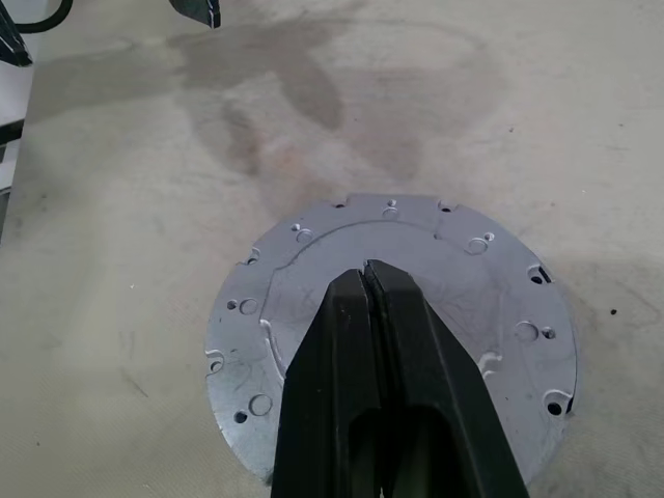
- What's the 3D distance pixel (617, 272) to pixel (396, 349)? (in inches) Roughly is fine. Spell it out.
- five inches
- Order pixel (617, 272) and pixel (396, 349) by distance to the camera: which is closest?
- pixel (396, 349)
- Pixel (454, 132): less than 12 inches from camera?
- yes
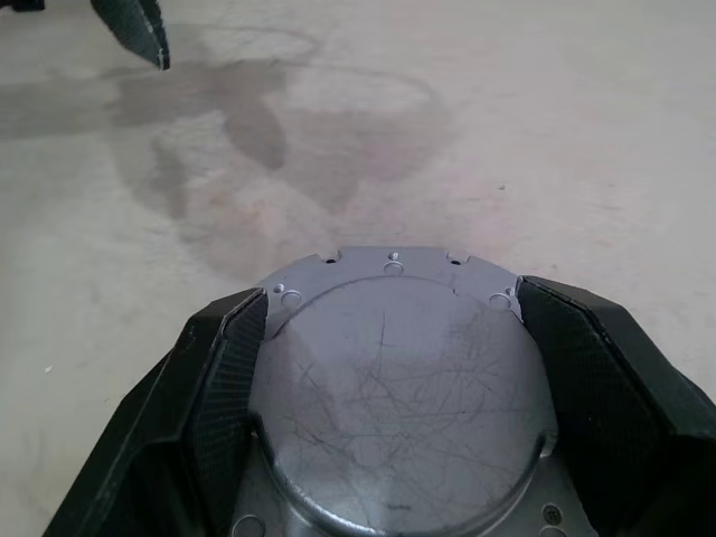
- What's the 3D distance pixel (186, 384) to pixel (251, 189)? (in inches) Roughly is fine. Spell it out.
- five inches
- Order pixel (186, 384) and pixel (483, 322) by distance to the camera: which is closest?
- pixel (186, 384)
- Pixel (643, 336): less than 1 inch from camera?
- no
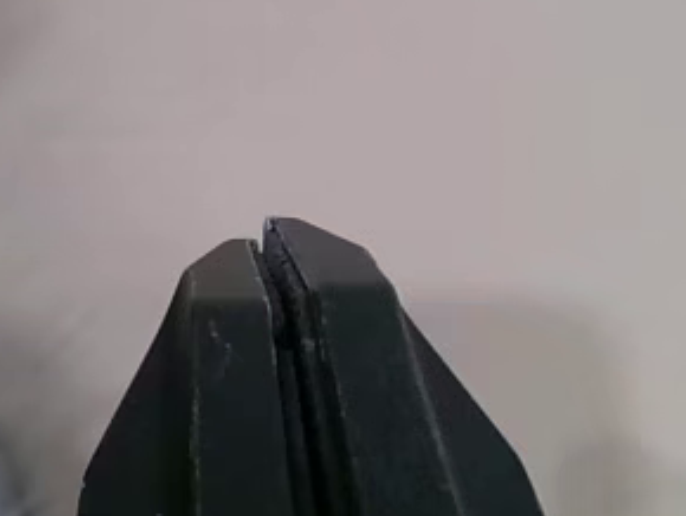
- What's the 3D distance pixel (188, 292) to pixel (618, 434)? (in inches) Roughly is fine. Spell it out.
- four inches
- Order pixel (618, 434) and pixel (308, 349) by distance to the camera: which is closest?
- pixel (308, 349)
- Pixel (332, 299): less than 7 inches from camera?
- yes
